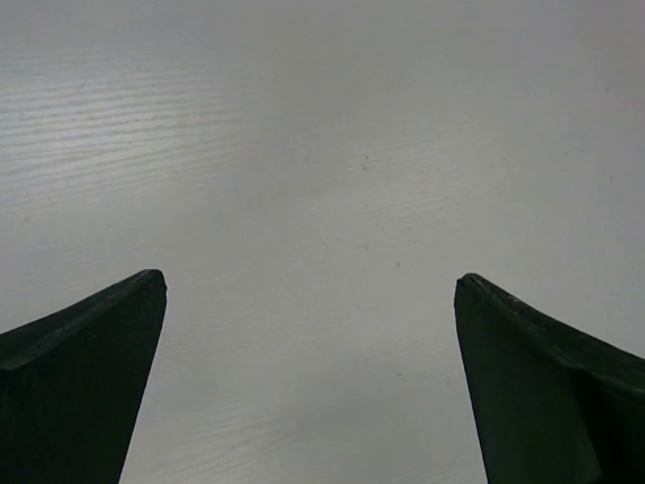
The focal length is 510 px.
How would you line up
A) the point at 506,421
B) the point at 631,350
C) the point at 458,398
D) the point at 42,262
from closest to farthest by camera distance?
the point at 506,421 < the point at 42,262 < the point at 458,398 < the point at 631,350

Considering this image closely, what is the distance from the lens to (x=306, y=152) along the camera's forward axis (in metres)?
0.331

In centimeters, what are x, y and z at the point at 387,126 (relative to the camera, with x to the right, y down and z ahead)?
(4.4, -7.8, 34.4)

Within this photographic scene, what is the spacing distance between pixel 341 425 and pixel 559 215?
0.214m

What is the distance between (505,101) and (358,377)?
219 mm

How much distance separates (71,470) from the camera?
0.322 feet

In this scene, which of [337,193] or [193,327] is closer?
[193,327]

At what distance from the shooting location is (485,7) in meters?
0.361

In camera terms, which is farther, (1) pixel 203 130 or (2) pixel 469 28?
(2) pixel 469 28

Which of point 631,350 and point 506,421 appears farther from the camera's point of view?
point 631,350

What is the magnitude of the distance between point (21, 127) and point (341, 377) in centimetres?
24.6

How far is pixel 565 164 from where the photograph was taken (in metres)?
0.372

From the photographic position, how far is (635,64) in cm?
38.7

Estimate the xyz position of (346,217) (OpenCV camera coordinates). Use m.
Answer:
(0.016, -0.016, 0.336)

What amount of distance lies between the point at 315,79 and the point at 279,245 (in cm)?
11.2

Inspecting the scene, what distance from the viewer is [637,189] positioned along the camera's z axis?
38.5 centimetres

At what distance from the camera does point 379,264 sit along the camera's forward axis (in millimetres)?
341

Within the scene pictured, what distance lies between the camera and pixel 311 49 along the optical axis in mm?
333

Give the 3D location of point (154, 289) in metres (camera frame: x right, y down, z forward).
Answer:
(-0.046, 0.013, 0.142)

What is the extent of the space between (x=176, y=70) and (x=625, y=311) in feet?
1.186

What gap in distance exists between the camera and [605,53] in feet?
1.252

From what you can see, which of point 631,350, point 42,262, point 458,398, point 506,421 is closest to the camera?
point 506,421

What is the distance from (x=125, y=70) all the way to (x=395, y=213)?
0.193m
